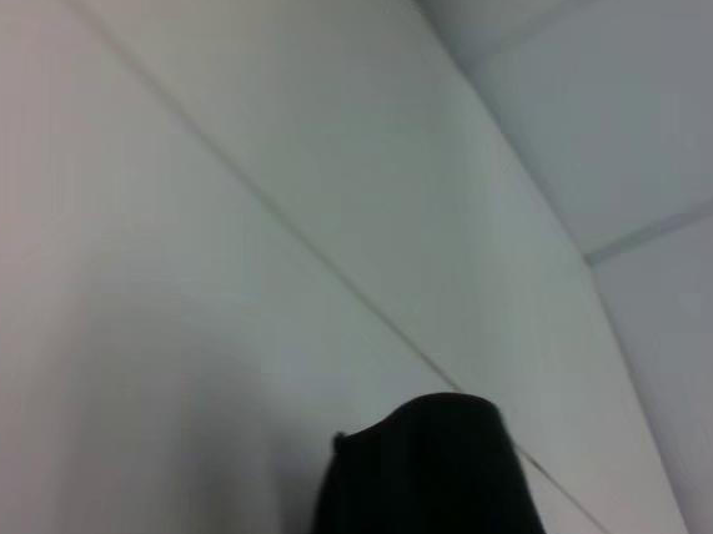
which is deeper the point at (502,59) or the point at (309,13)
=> the point at (502,59)
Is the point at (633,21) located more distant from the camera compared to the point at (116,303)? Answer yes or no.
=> yes
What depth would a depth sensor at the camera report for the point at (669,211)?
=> approximately 1020mm
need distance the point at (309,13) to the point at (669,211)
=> approximately 692mm
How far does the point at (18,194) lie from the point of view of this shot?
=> approximately 200mm
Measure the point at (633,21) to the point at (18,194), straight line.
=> approximately 824mm
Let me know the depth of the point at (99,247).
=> approximately 218mm
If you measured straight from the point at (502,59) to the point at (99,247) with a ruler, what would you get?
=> approximately 769mm
